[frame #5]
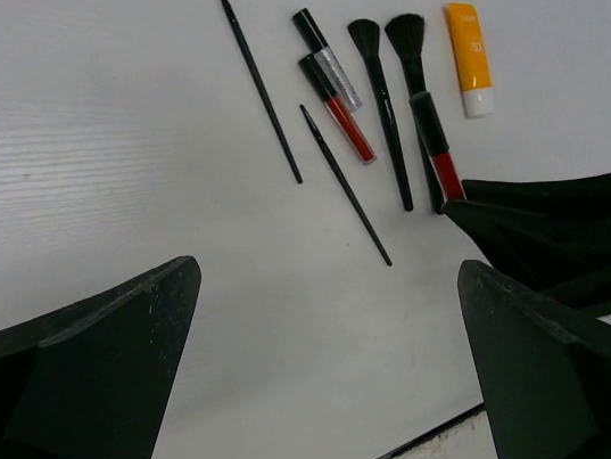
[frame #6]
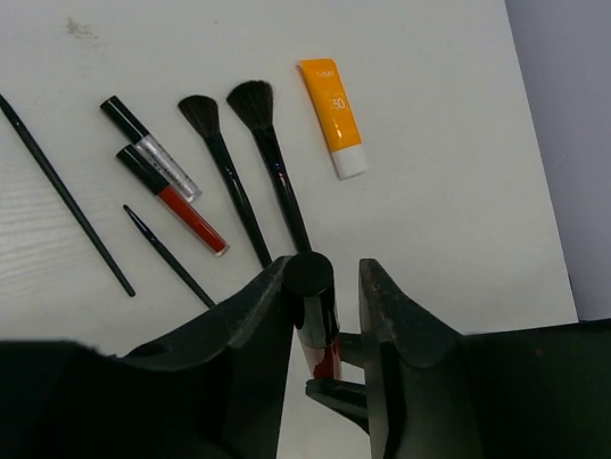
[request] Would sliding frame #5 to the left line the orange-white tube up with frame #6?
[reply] yes
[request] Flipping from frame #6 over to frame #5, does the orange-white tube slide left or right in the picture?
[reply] right
